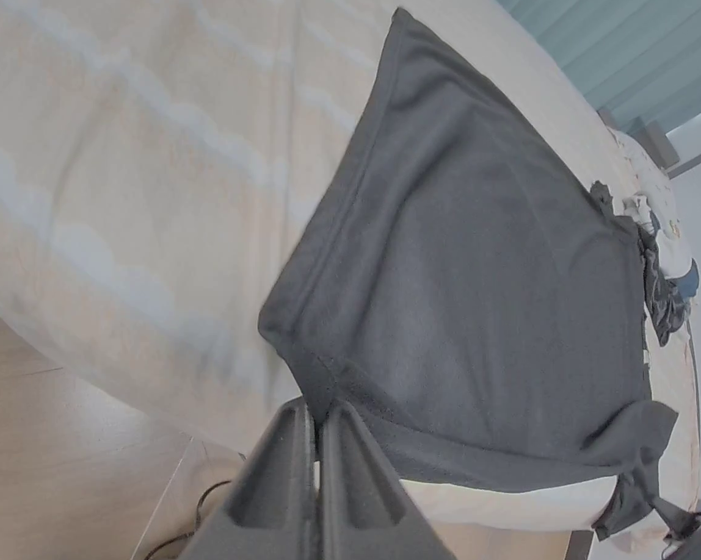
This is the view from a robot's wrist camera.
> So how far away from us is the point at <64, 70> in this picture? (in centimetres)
Somewhere near 9.1cm.
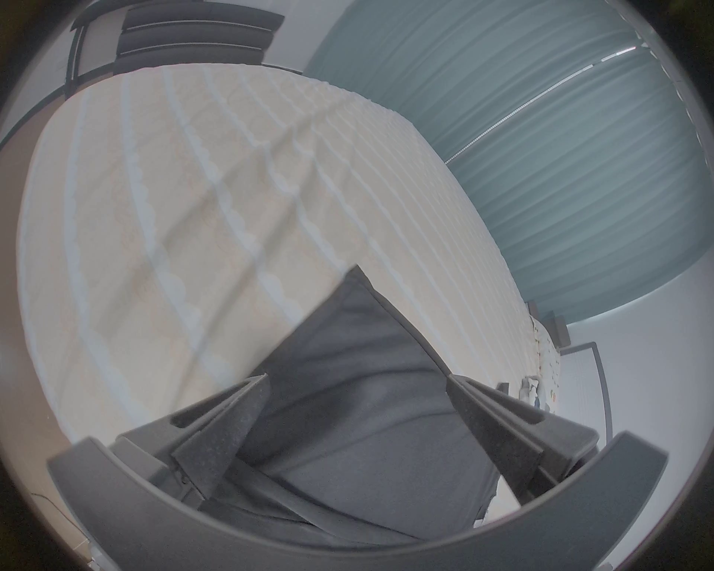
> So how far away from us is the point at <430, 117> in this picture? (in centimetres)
Somewhere near 105.8cm.
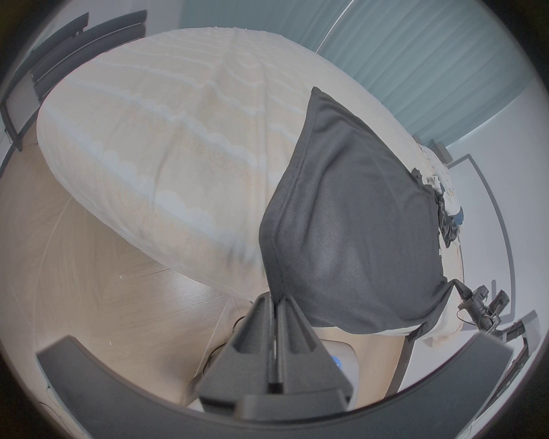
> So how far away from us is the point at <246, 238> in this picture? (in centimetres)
Somewhere near 11.7cm.
